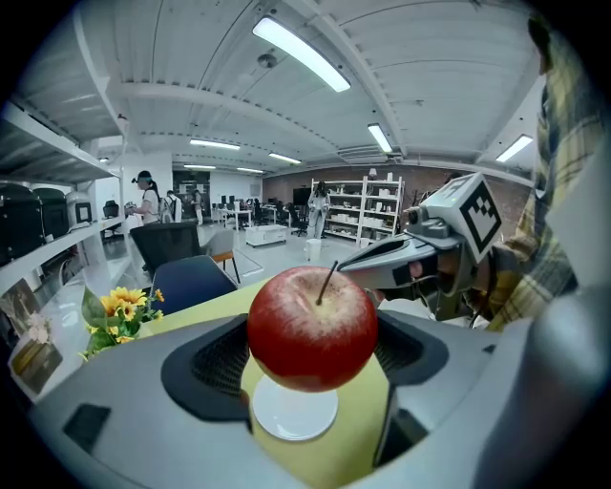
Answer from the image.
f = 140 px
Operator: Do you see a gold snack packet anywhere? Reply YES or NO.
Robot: NO
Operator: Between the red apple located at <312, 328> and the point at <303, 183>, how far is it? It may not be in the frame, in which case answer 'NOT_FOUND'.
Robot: My estimate is 6.14 m.
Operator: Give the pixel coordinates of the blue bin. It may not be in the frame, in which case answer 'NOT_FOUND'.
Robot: NOT_FOUND
